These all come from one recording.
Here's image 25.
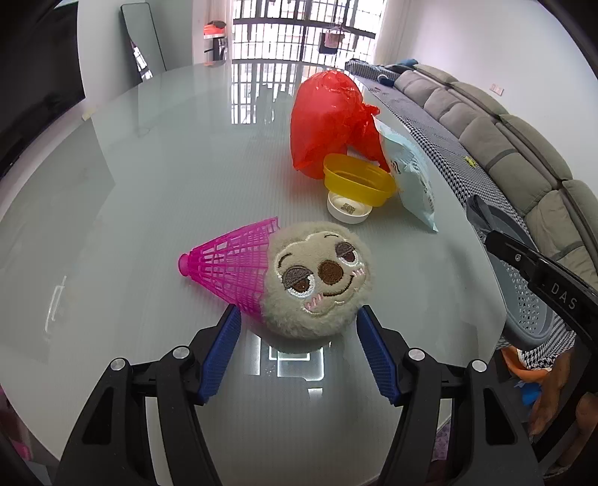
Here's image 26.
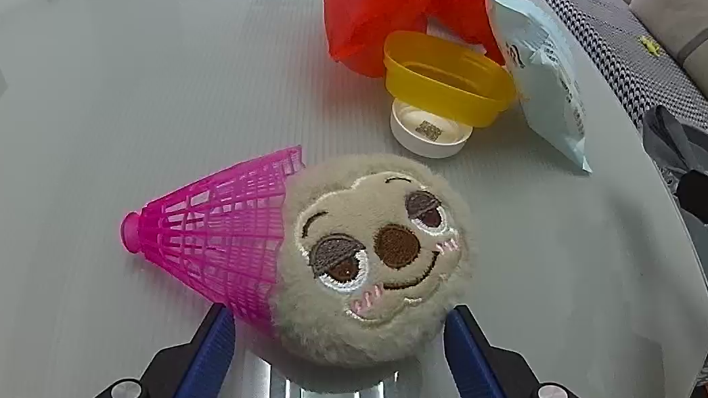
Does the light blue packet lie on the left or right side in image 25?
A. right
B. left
A

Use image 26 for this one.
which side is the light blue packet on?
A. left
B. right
B

